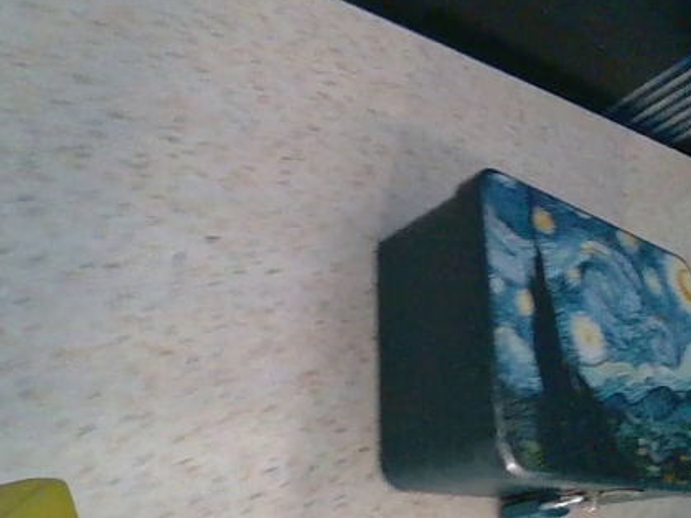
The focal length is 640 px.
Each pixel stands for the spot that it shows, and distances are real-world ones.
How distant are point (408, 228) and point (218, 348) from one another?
10.7cm

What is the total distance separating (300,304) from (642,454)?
161 mm

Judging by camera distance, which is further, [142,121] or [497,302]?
[142,121]

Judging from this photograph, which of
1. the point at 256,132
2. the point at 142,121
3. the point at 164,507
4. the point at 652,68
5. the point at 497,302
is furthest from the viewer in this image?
the point at 652,68

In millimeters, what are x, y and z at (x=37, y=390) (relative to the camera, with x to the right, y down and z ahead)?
(-100, 43, 213)

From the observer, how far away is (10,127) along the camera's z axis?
24.1cm

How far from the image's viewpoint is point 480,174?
0.891 ft

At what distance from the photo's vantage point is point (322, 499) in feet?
0.838

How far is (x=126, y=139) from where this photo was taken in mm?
266

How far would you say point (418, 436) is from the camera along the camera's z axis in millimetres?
259

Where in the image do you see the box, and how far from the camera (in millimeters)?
(546,348), 252 millimeters

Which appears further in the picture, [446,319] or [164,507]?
[446,319]

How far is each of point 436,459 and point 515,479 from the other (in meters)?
0.035

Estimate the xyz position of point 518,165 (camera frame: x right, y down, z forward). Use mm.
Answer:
(117, -62, 428)

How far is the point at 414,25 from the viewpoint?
0.430m

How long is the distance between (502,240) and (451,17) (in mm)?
226

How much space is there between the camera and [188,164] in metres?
0.279

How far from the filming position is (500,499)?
12.14 inches
